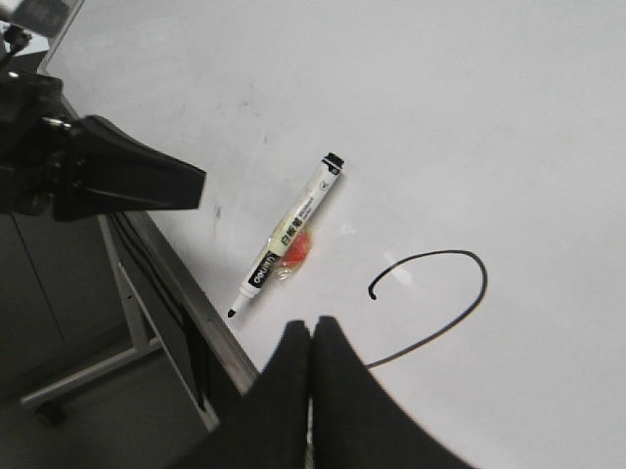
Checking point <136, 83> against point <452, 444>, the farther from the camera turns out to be point <136, 83>.
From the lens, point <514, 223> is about 26.4 cm away.
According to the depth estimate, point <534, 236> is 25.5 cm from the camera.
